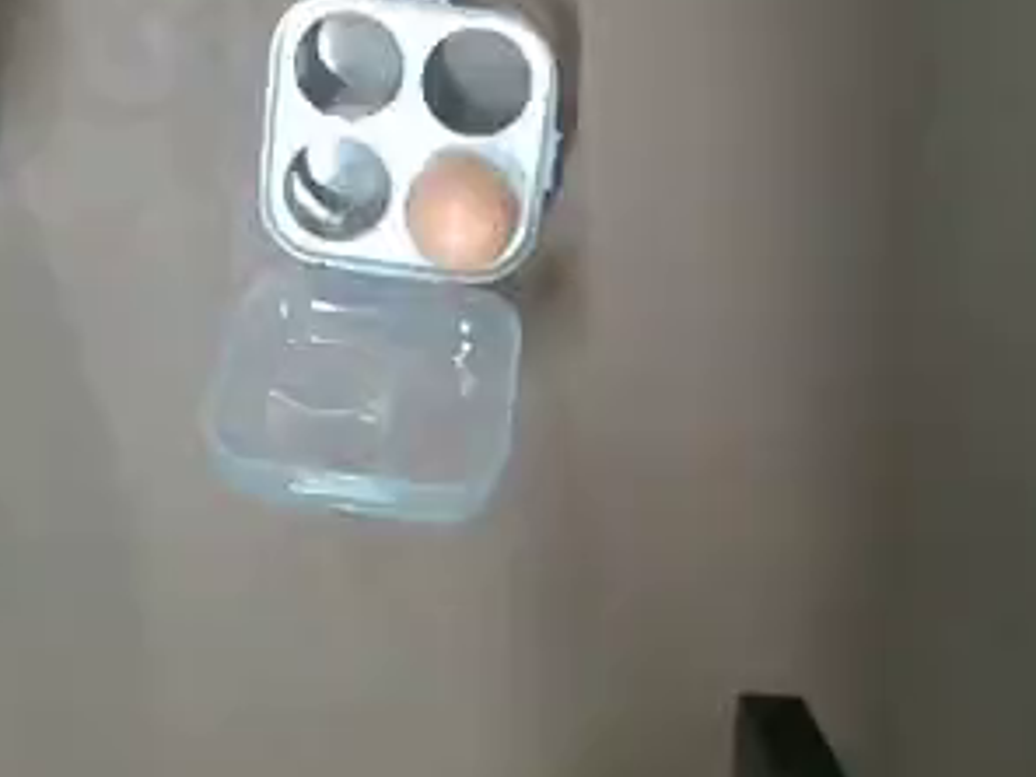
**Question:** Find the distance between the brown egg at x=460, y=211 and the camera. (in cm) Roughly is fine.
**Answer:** ~49 cm

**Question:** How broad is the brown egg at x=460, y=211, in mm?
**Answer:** ~42 mm

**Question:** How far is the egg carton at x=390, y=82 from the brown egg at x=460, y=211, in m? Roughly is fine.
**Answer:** ~0.06 m

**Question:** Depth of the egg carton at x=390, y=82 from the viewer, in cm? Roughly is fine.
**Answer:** ~51 cm

